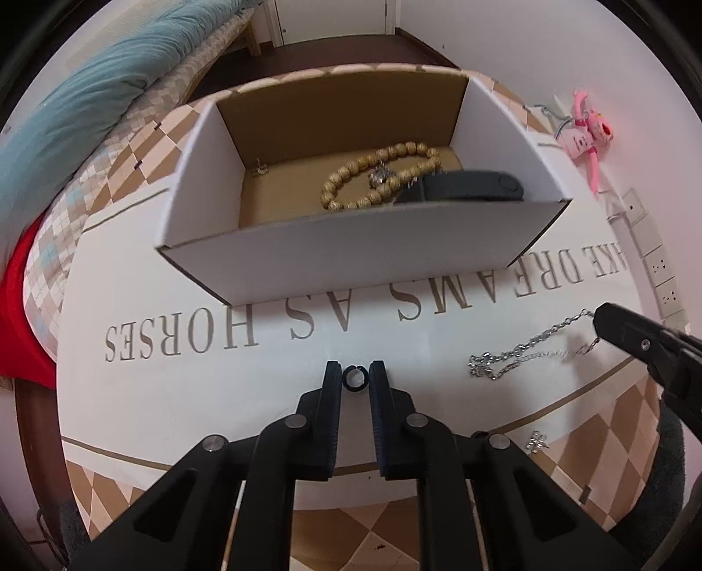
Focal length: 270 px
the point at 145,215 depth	0.182 metres.
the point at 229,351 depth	0.141 metres.
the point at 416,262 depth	0.128 metres.
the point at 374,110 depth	0.154 metres.
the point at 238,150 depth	0.166 metres.
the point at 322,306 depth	0.148 metres.
